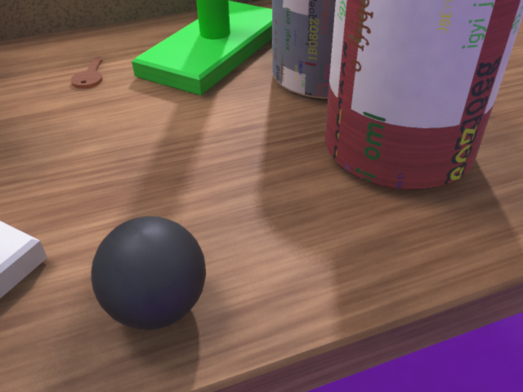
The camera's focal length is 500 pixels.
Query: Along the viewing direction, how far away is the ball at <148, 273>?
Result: Depth: 17.3 centimetres.
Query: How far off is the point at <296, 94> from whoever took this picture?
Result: Around 33.1 centimetres.
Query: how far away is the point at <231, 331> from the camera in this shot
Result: Around 19.8 centimetres.
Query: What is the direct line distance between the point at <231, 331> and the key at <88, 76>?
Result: 23.2 centimetres or so.
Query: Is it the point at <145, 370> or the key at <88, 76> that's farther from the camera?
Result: The key at <88, 76>.
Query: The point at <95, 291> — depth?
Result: The point at <95, 291> sits about 18.3 centimetres away.
